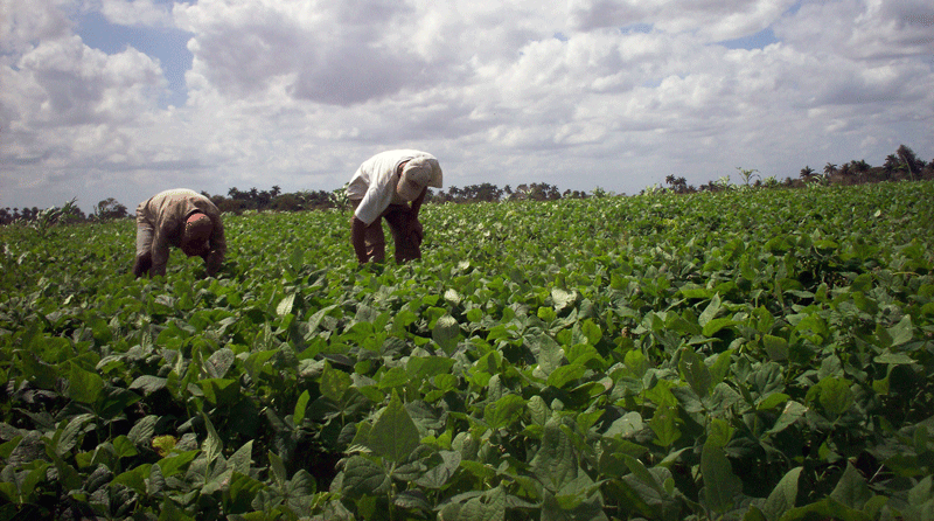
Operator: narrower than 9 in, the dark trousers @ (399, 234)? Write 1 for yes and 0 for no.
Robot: 0
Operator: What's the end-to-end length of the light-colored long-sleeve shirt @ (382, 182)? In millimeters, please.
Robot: About 703 mm.
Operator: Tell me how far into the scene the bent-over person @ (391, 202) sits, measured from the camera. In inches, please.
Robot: About 183.3 in.
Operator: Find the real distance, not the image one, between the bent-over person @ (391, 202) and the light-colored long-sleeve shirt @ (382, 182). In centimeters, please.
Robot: About 27.1 cm.
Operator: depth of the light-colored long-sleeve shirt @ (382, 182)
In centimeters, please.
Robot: About 441.8 cm.
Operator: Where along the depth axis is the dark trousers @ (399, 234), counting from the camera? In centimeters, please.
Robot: About 488.1 cm.
